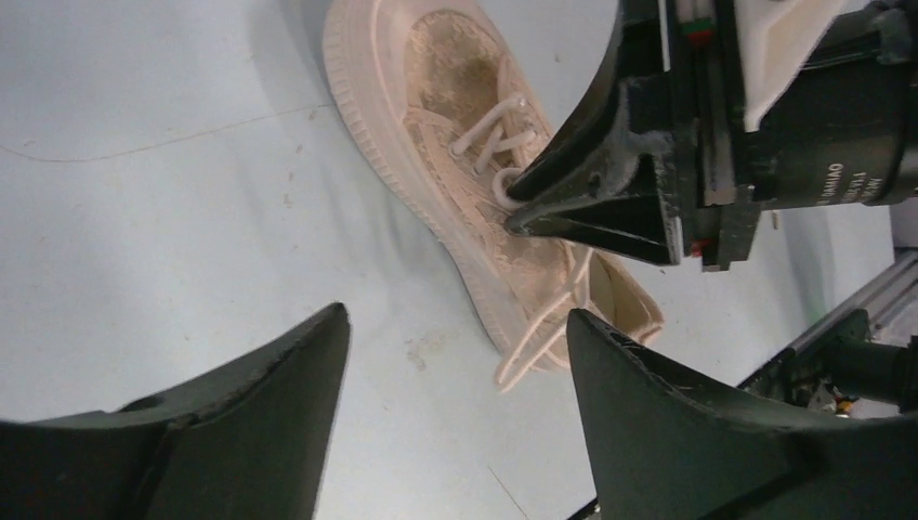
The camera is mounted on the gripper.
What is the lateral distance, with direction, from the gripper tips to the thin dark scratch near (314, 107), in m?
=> left: 0.074 m
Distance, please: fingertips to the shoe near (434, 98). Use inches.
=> 5.0 in
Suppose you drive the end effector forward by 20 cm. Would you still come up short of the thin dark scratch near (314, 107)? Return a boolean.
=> false
